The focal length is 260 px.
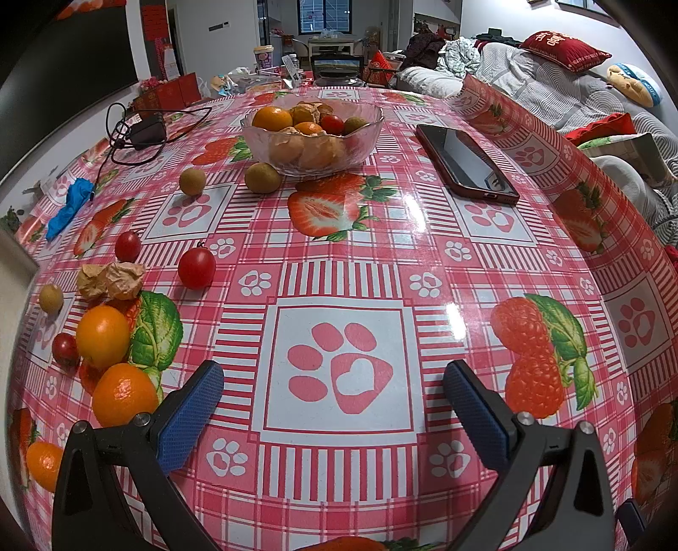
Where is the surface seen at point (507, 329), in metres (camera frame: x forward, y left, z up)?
(0.123, -0.100, -0.023)

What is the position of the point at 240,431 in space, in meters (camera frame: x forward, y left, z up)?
(0.096, 0.040, -0.062)

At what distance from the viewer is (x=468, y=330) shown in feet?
0.407

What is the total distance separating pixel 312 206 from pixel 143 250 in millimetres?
137

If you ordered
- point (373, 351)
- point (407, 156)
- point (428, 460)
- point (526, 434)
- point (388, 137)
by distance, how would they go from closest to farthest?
point (526, 434)
point (428, 460)
point (373, 351)
point (407, 156)
point (388, 137)

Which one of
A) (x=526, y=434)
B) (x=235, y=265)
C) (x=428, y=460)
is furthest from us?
(x=235, y=265)

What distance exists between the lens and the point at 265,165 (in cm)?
17.8

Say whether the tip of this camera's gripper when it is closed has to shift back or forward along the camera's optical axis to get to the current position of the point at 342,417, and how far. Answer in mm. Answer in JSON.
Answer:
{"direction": "back", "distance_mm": 29}

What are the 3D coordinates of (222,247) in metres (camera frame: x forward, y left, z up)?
(0.160, 0.073, 0.028)

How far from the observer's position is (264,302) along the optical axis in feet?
0.442

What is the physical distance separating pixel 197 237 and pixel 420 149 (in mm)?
240

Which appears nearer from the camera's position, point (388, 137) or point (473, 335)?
point (473, 335)

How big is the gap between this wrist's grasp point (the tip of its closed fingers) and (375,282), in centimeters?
4.7

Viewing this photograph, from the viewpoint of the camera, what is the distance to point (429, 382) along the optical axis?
10.9cm

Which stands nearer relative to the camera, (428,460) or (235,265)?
(428,460)

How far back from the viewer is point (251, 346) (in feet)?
0.394

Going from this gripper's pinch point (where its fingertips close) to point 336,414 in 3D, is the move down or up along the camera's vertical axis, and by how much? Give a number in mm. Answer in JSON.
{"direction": "down", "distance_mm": 19}

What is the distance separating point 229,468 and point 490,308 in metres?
0.157

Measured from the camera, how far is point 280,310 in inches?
5.20

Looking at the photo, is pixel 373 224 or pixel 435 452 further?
pixel 373 224

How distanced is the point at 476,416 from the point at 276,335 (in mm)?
95

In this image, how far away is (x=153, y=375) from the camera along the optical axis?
10.9cm

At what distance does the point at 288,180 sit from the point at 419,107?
0.334 meters

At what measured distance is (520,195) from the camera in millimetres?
204

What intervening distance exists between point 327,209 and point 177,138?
328mm

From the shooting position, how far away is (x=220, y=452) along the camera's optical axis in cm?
8.9

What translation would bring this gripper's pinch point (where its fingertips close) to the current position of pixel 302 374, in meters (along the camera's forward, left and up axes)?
(-0.018, 0.013, -0.003)
